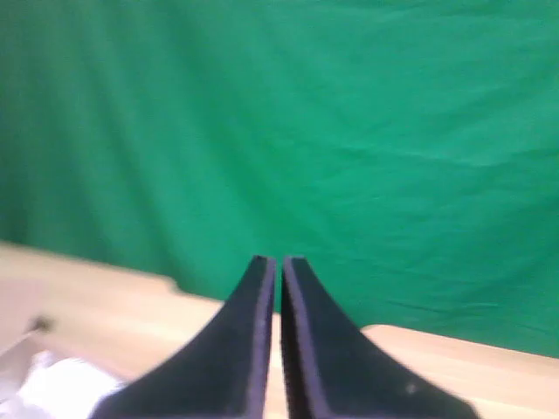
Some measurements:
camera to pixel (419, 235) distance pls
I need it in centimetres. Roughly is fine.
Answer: Approximately 88 centimetres.
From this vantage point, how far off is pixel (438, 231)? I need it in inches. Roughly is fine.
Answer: Approximately 34 inches.
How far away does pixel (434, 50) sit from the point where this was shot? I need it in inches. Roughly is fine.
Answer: Approximately 29 inches.
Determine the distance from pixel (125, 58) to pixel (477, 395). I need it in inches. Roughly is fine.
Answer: Approximately 35 inches.
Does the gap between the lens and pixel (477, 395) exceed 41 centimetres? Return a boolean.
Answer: True
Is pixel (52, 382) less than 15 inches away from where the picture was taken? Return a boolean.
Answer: False
